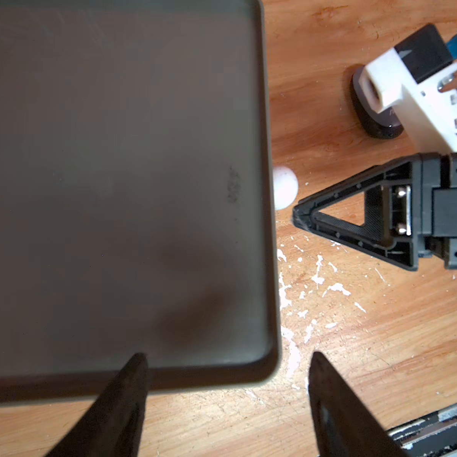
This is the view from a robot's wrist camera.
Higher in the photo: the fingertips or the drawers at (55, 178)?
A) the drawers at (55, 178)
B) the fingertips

A)

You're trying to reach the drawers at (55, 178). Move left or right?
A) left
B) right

A)

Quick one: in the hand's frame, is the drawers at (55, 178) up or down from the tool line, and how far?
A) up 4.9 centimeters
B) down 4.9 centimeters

A)

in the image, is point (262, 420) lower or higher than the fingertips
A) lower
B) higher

A)

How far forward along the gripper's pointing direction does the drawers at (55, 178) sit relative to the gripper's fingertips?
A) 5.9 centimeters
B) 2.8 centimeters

A)

